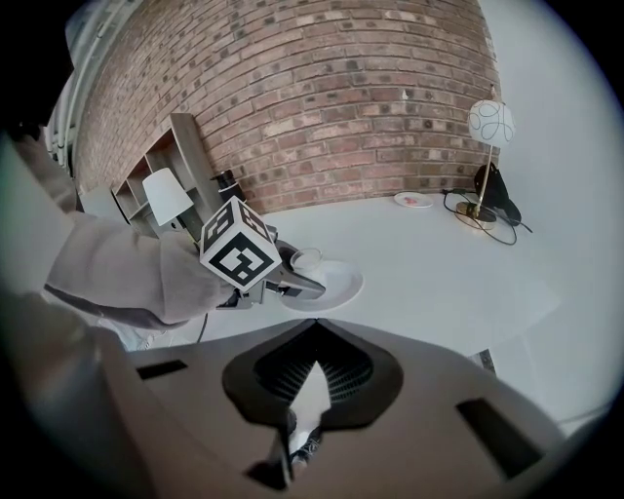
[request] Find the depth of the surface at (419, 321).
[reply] I'd say 21 cm.
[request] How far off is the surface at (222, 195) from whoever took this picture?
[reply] That's 52 cm.
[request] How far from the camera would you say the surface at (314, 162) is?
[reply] It's roughly 53 cm from the lens.
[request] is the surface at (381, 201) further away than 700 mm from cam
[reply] no
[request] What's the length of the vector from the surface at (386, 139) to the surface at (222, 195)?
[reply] 67 cm or so.
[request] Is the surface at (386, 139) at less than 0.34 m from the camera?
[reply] no
